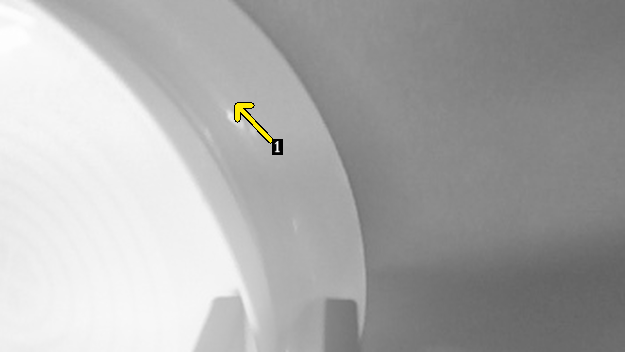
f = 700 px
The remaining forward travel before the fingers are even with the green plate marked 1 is 0.9 centimetres.
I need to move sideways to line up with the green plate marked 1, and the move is 1.2 centimetres to the left.
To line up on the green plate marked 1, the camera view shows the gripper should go up.
